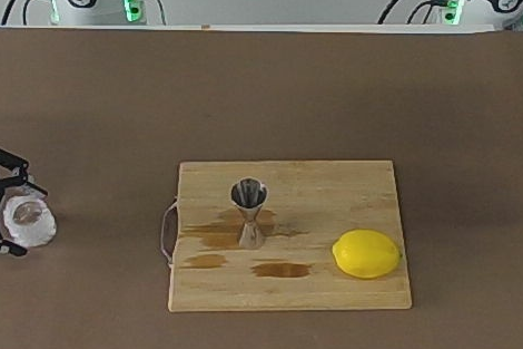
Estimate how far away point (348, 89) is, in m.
1.170
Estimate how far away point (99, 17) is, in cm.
134.4
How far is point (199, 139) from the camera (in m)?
1.102
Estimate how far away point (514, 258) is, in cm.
98.3
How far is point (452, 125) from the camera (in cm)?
113.1
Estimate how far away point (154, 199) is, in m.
1.037
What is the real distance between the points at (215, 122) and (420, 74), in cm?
37.0
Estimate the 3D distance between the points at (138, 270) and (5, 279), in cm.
18.5
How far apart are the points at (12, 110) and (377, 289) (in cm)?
66.3
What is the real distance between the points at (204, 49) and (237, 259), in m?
0.435
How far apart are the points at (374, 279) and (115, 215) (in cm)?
39.2
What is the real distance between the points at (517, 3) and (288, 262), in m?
0.726
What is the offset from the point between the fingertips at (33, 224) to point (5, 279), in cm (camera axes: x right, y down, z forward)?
-2.9, 7.3, -3.2
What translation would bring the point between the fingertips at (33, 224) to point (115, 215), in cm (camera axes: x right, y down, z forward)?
10.9, -1.0, 3.2
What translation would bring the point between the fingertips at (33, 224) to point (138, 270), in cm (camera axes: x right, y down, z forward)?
15.5, 6.3, -1.9
